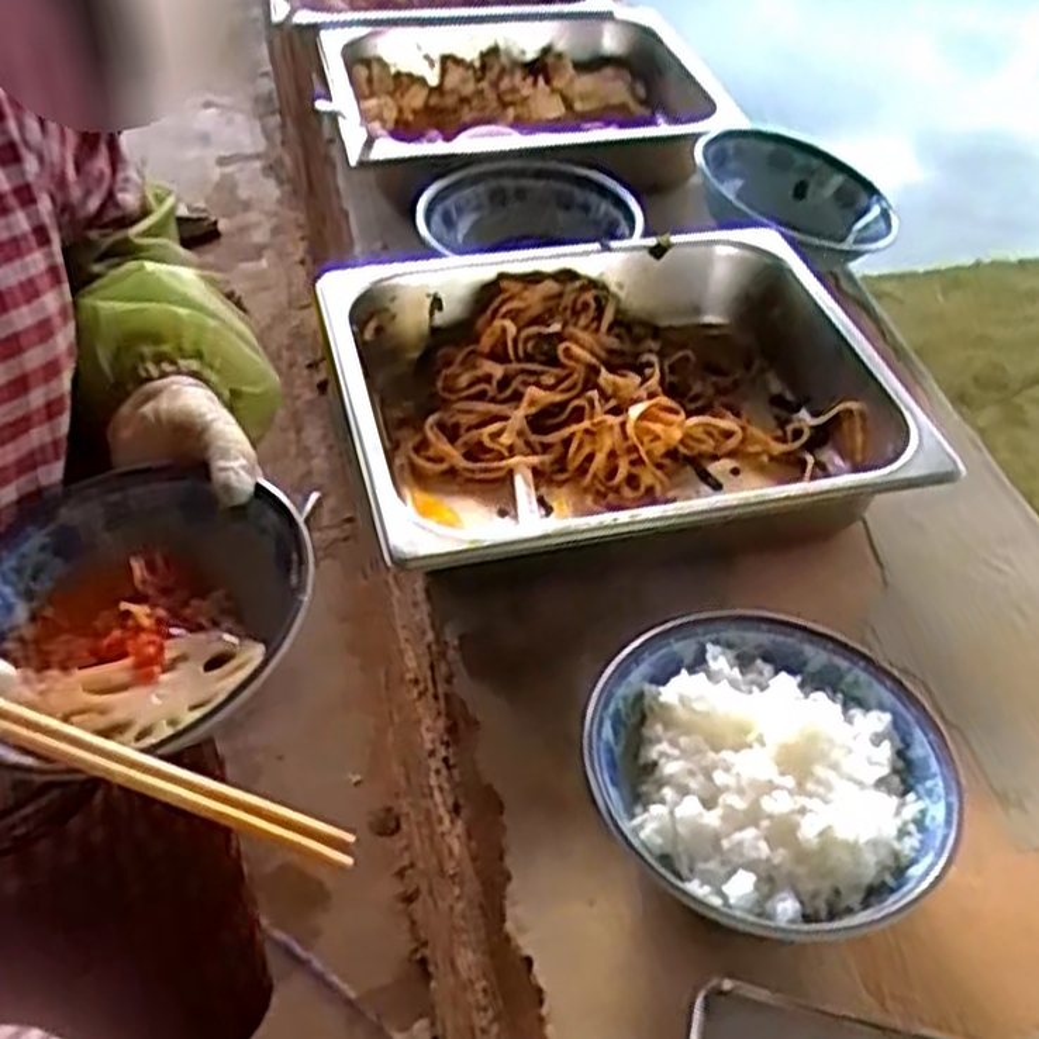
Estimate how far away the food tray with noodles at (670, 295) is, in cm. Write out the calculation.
Edges: (349, 435), (883, 358)
Actual size ≈ 33.0 cm
Apparent size = √((883 - 349)² + (435 - 358)²) = 540 px
Focal length ≈ 1100 px
Distance = focal length · actual size / apparent size = 1100 · 33.0 / 540 = 67.2 cm
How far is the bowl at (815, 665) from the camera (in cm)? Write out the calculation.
Edges: (583, 770), (959, 770)
Actual size ≈ 17.2 cm
Apparent size = 959 - 583 = 376 px
Distance = focal length · actual size / apparent size = 1100 · 17.2 / 376 = 50.3 cm
